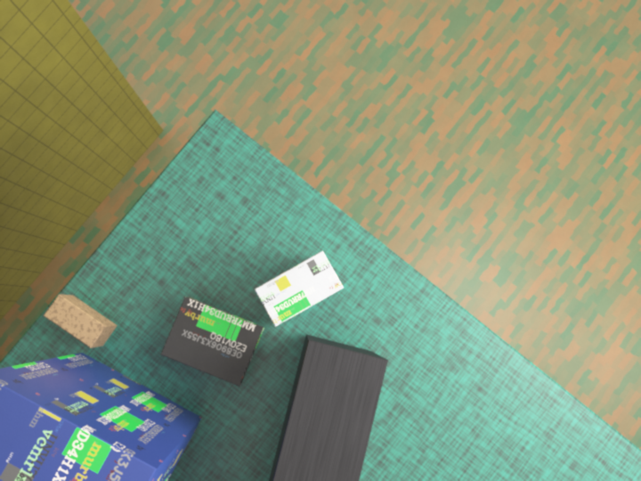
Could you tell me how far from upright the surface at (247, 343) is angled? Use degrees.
90 degrees
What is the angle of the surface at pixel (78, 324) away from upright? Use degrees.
90 degrees
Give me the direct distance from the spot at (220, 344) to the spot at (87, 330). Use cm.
12.4 centimeters
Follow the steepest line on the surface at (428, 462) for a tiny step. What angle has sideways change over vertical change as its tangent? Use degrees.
90 degrees
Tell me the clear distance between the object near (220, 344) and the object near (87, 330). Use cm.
5.6 centimeters
